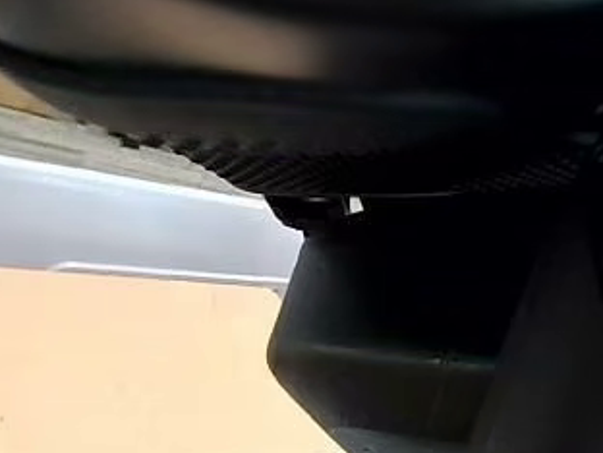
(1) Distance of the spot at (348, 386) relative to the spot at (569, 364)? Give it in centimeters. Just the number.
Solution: 4.2
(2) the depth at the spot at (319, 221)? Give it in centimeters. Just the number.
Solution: 10.5
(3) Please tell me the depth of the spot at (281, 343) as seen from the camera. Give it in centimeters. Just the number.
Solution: 10.3
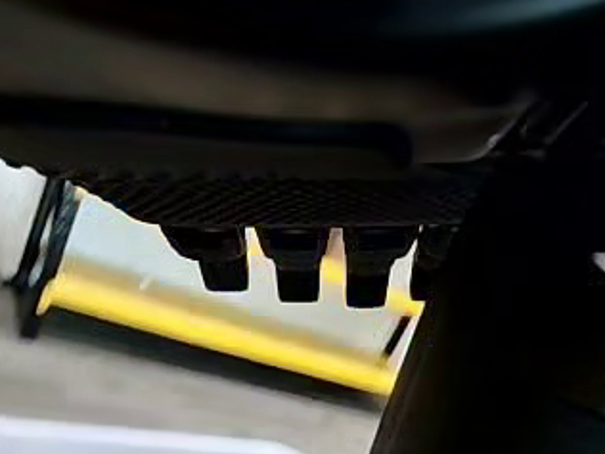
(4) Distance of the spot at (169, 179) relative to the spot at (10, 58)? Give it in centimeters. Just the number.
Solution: 2.1
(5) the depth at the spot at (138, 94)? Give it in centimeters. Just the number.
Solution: 6.3
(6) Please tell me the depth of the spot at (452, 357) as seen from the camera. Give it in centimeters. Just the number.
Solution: 6.5
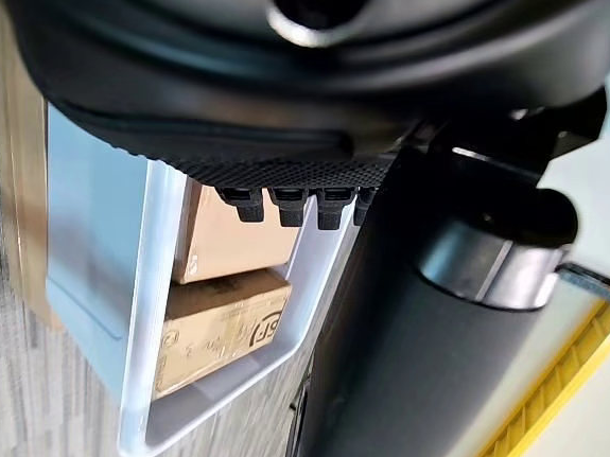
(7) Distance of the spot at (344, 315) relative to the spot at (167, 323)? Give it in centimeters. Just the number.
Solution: 38.6
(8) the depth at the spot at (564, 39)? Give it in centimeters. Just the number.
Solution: 4.0
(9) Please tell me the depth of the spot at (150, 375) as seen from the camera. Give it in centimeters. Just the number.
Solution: 33.9
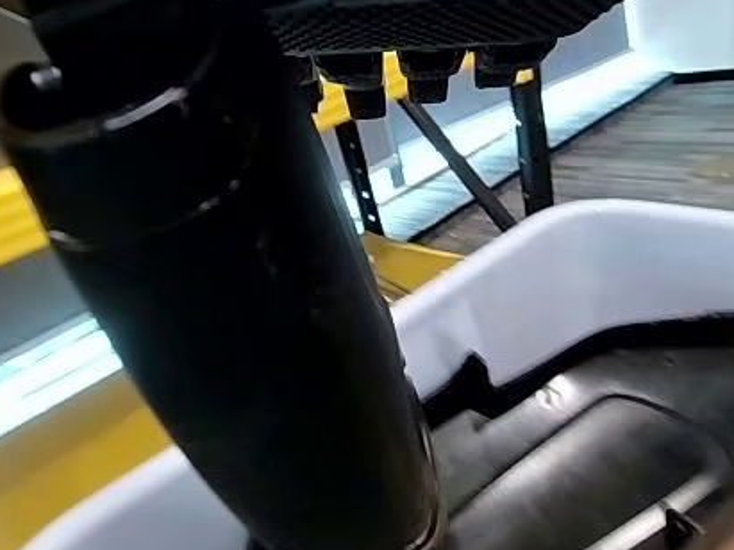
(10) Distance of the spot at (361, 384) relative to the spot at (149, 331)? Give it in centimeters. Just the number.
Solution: 2.8
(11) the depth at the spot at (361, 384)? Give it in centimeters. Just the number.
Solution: 7.4
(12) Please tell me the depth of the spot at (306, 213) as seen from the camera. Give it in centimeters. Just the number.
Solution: 6.4
